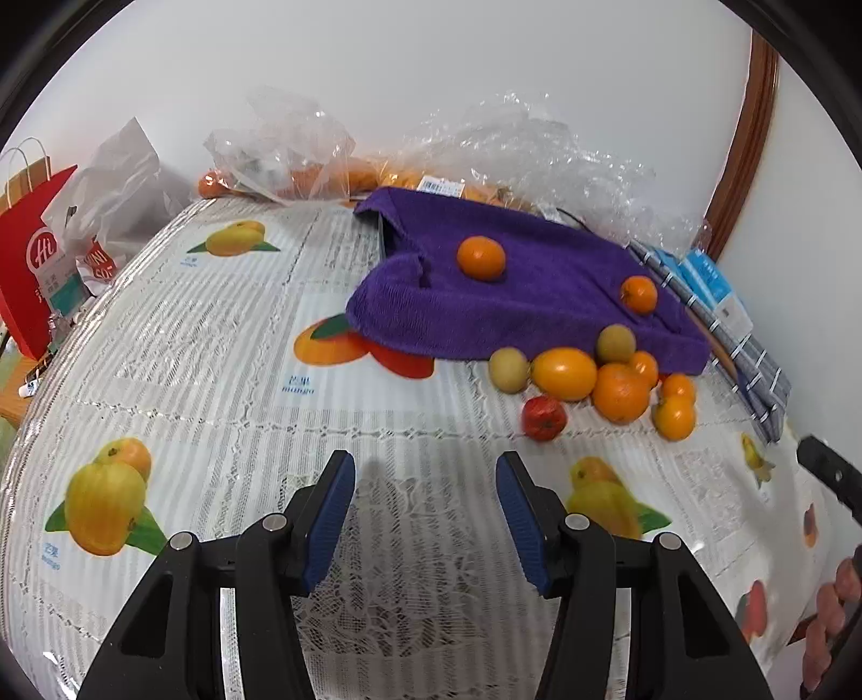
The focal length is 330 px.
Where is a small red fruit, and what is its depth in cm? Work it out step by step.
Location: (543, 419)
Edges: (535, 397), (551, 439)
Apparent size = sqrt((551 - 535)^2 + (439 - 397)^2) = 45 px
Real size ≈ 2.3 cm
Distance from the camera = focal length * real size / apparent size = 330 * 2.3 / 45 = 16.9 cm
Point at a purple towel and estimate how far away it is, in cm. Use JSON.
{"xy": [555, 295], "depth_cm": 28.2}
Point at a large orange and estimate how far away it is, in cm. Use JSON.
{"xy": [620, 394], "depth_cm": 17.7}
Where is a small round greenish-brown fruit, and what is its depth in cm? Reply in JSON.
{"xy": [618, 343], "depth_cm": 19.1}
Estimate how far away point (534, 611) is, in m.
0.105
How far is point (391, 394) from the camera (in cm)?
17.1
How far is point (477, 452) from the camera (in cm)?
15.8
